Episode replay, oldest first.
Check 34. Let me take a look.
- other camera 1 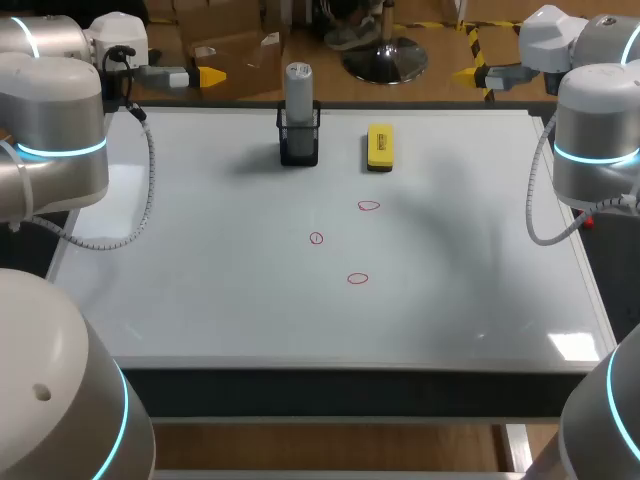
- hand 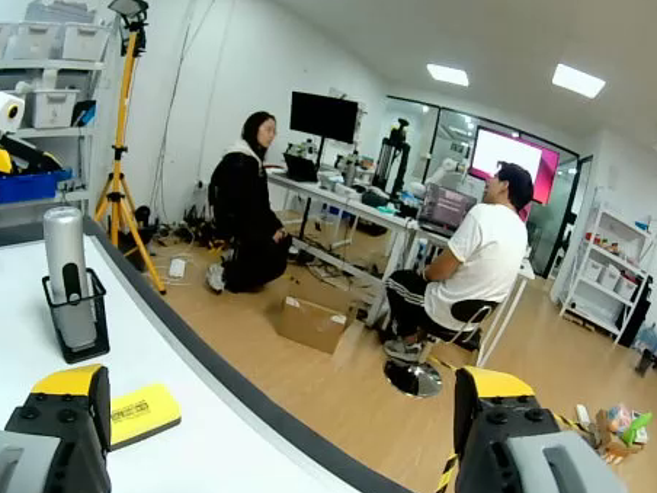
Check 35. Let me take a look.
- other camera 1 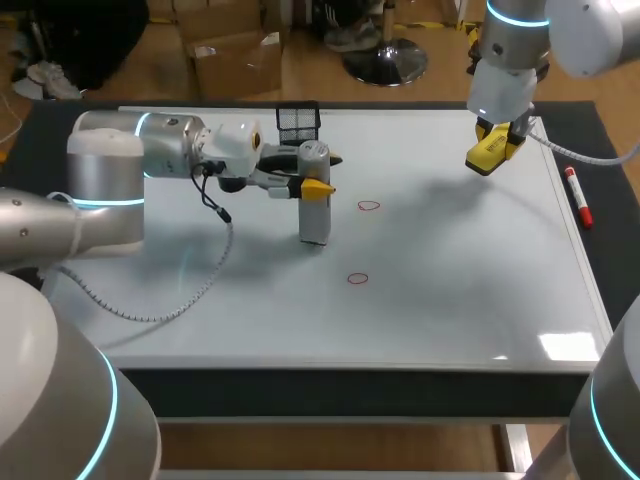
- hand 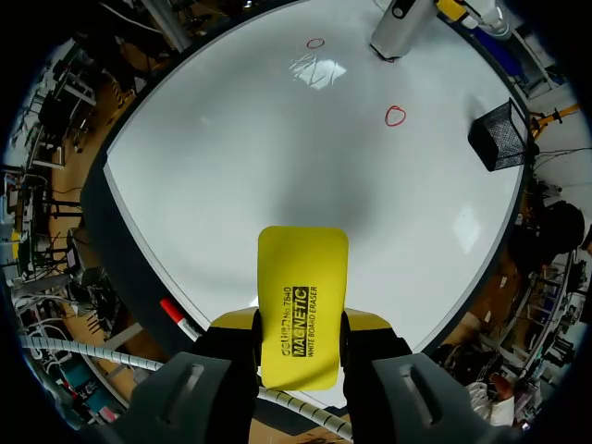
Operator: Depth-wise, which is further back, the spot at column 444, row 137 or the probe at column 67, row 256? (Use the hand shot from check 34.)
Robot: The spot at column 444, row 137.
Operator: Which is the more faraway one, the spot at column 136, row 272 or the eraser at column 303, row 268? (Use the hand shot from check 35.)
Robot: The spot at column 136, row 272.
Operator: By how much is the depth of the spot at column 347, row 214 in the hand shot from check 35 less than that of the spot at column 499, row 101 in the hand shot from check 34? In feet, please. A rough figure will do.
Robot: 13 ft.
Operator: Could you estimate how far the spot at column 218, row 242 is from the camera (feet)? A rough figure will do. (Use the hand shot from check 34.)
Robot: 8 ft.
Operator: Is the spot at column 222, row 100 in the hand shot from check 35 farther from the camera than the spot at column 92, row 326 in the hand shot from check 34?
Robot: No.
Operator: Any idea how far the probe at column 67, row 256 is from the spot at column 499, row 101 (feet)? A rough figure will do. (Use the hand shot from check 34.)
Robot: 19 ft.
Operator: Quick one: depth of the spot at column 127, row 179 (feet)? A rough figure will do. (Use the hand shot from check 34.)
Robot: 7 ft.
